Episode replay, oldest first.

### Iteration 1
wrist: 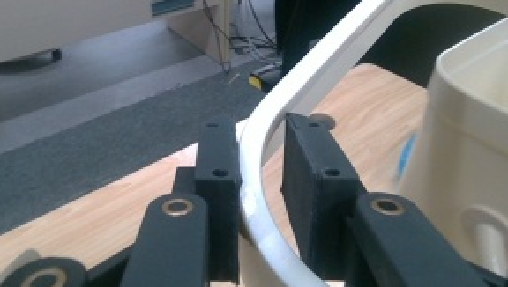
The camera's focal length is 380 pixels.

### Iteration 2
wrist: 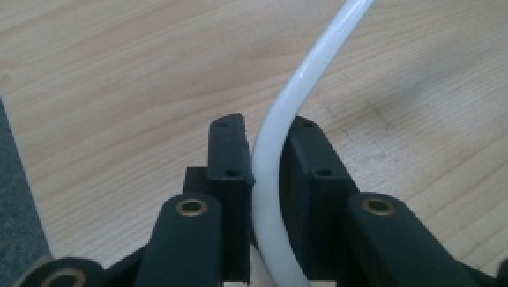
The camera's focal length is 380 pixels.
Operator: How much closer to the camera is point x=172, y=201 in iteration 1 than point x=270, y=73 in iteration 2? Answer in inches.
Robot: 5.5
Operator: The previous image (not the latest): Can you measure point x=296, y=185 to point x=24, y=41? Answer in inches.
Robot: 58.8
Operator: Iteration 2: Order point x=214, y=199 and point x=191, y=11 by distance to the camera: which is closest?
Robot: point x=214, y=199
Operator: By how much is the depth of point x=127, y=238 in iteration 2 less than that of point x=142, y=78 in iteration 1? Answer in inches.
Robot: 63.7
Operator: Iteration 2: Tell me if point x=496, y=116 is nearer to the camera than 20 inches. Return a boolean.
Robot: True
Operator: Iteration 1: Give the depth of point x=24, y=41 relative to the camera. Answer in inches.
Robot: 50.3
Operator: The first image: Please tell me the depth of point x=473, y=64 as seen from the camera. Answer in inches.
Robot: 11.5
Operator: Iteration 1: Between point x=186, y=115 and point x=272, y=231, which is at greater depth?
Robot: point x=186, y=115
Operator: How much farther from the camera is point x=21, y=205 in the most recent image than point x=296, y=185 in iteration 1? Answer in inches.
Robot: 27.2
